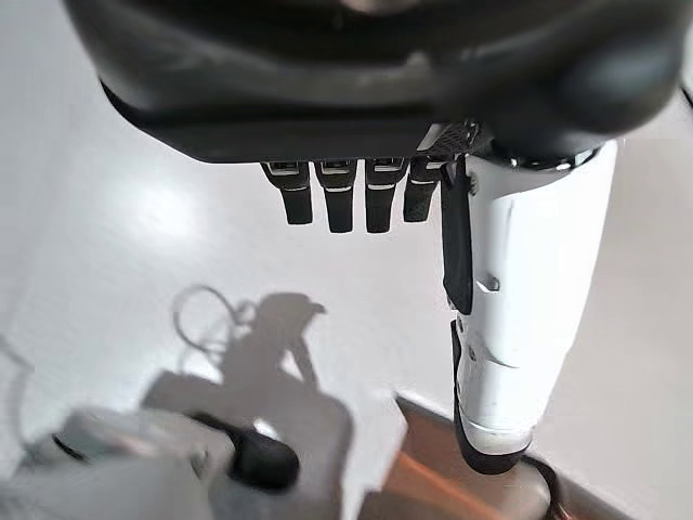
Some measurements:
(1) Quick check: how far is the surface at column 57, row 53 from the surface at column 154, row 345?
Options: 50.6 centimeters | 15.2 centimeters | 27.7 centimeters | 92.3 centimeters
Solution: 50.6 centimeters
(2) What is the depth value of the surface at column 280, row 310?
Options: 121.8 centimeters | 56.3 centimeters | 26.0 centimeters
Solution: 56.3 centimeters
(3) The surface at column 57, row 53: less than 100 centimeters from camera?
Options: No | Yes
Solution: Yes
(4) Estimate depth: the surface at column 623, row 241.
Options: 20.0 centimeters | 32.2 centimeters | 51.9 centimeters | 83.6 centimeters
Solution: 83.6 centimeters
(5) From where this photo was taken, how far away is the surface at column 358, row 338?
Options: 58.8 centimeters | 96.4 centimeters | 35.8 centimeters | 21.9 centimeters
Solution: 58.8 centimeters
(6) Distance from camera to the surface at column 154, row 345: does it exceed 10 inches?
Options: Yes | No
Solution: Yes
